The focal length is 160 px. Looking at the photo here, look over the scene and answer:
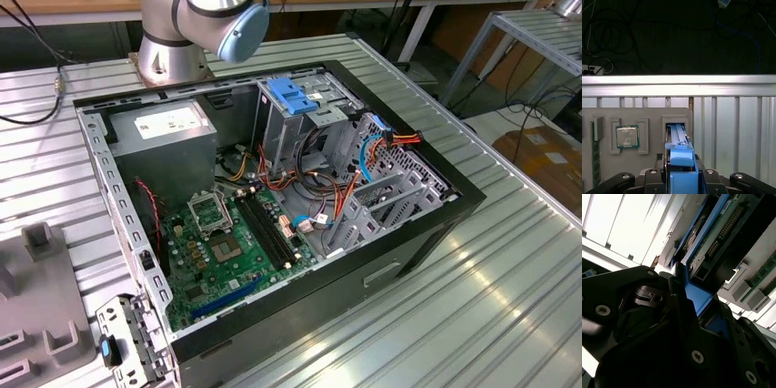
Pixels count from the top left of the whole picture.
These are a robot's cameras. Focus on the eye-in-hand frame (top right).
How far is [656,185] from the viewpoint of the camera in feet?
0.30

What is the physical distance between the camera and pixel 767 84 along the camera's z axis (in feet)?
0.94

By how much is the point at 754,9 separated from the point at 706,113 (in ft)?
3.79

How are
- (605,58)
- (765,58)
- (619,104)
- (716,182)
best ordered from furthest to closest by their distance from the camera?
(765,58), (605,58), (619,104), (716,182)

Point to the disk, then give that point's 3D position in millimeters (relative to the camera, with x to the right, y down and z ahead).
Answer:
(679,153), at (0, 45, 126)

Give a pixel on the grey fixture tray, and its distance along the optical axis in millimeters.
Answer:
(633,113), 263 millimeters

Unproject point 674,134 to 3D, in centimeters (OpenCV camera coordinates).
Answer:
(-0.6, 4.4, 18.8)

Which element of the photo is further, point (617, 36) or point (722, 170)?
point (617, 36)

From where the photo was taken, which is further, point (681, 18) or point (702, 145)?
point (681, 18)

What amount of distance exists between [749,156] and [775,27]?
117.8 centimetres

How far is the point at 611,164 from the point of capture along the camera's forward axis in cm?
26.4

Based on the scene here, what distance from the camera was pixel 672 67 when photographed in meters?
1.10

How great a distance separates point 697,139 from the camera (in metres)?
0.28

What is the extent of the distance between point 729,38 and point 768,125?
970mm

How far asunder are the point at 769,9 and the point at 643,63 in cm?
94.1

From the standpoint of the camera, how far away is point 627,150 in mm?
265

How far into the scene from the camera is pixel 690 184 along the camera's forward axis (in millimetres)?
115

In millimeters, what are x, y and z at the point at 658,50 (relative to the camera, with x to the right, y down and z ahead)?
(-138, -319, 1092)

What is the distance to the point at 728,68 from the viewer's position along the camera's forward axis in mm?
1133
